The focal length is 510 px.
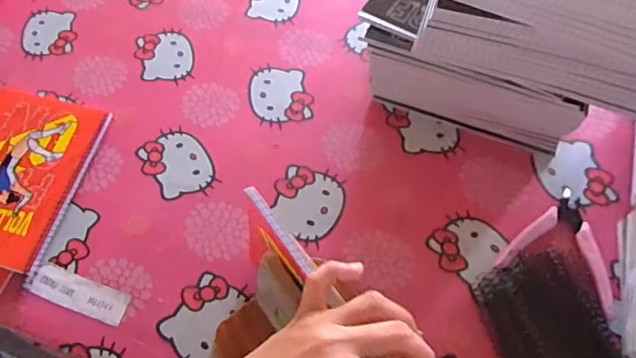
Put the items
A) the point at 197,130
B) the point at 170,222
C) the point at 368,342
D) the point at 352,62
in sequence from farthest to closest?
the point at 352,62, the point at 197,130, the point at 170,222, the point at 368,342

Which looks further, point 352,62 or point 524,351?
point 352,62

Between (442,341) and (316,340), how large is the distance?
217 millimetres

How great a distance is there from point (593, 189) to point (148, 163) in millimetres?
466

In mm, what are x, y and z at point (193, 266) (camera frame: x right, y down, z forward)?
(-124, 86, 496)

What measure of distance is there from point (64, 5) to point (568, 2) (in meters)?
0.592

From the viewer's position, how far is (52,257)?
1.589ft

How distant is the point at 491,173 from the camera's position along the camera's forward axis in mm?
578

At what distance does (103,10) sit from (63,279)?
371 millimetres

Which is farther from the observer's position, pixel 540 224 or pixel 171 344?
pixel 540 224

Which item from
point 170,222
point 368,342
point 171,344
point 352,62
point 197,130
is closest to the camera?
point 368,342

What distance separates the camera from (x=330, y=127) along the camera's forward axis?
1.930 feet

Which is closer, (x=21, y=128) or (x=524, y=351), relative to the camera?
(x=524, y=351)

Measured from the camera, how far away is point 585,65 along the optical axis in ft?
1.517

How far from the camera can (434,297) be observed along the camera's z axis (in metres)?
0.506

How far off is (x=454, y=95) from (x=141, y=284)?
0.367 metres

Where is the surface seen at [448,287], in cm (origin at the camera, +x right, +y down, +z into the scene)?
(11.8, 10.1, 51.3)

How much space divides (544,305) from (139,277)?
374mm

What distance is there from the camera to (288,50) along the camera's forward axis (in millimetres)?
638

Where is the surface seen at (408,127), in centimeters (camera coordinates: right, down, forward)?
(9.7, -5.8, 59.7)

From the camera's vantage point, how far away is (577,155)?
0.597 metres

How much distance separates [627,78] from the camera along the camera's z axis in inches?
18.08

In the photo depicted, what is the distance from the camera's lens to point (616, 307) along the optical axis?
0.519m
